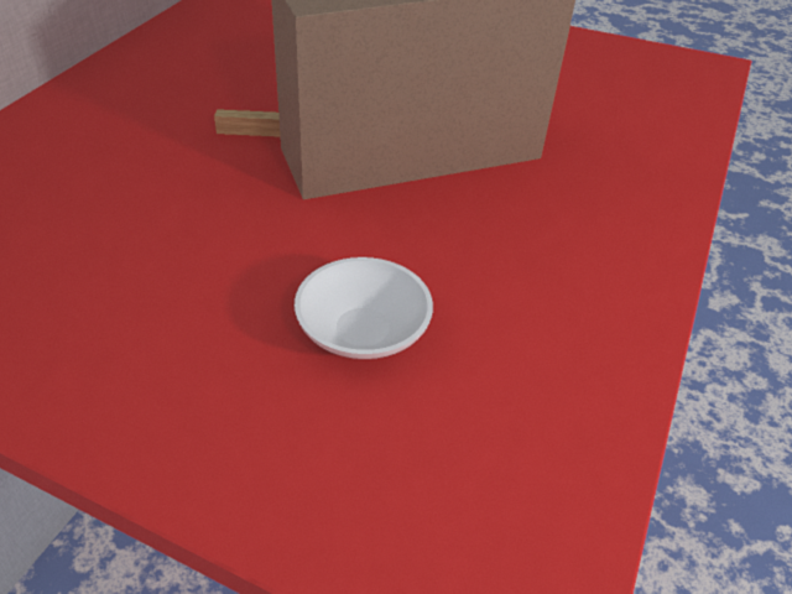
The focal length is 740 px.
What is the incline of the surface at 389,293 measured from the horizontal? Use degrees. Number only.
36
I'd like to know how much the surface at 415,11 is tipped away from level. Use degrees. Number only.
90
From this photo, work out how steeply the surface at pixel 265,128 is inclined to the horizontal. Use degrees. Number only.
90
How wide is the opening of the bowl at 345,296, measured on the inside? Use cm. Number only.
9.8
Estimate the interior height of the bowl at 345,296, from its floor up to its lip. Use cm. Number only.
2.7
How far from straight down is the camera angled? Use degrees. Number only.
46
